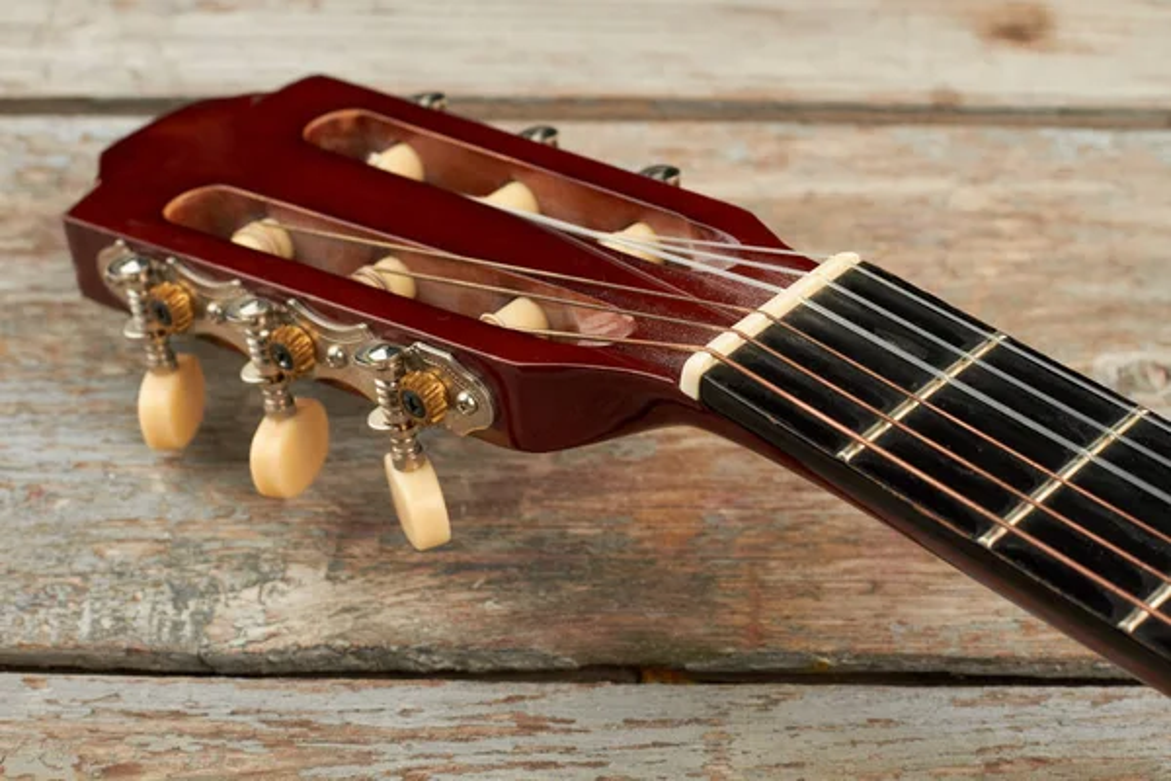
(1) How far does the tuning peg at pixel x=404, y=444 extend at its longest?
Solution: Approx. 44 millimetres.
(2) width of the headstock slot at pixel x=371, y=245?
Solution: Approx. 14 millimetres.
